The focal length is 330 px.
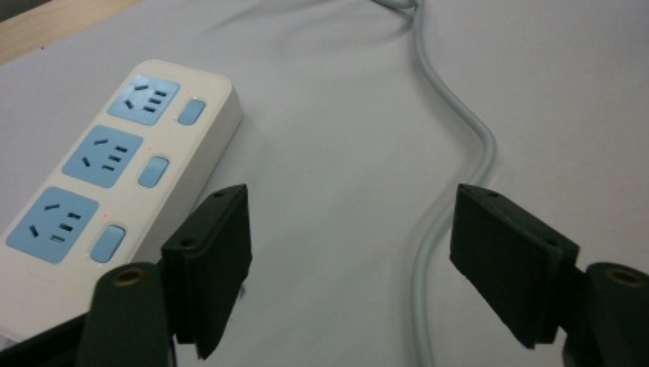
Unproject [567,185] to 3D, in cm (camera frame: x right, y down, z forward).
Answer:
(14.7, 0.2, 19.8)

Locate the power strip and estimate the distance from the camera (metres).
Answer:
[115,164], 0.180 metres

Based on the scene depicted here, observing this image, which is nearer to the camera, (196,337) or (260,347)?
(196,337)

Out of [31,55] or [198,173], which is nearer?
[198,173]

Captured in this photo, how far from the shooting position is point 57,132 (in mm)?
230

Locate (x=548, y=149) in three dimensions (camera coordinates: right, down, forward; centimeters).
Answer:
(14.4, -2.2, 21.0)

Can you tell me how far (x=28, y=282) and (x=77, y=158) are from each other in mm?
67

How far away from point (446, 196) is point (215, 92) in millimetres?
153

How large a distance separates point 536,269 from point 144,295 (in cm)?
7.9

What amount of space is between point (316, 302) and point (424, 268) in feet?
0.197

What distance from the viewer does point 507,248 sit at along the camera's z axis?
0.256 feet

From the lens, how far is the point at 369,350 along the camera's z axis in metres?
0.161

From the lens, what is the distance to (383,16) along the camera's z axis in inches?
10.72

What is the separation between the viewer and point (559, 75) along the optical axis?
239mm

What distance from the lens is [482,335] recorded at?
6.39 inches

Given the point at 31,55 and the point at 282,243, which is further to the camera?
the point at 31,55

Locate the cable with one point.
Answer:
[437, 225]

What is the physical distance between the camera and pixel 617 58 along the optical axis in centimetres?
24.5

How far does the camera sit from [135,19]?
0.283 metres
